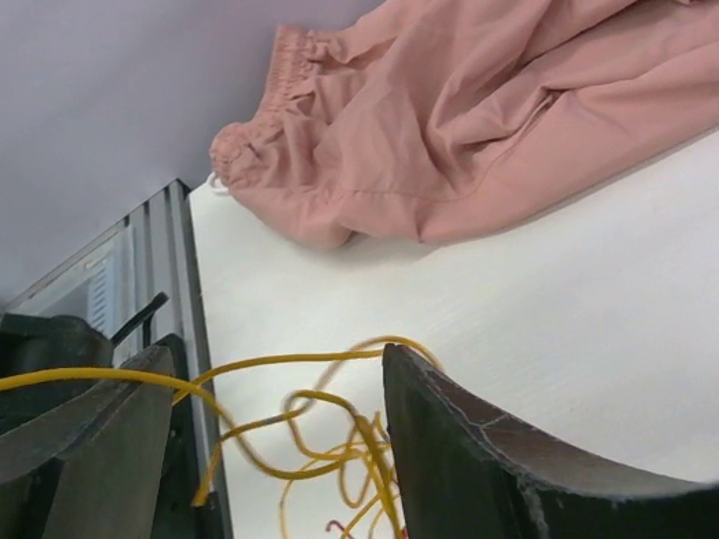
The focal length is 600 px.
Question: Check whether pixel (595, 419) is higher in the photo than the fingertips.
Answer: No.

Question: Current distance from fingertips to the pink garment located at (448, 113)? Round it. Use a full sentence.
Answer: The distance separating the pink garment located at (448, 113) from the fingertips is 30 cm.

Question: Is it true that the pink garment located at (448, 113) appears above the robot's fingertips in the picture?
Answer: Yes.

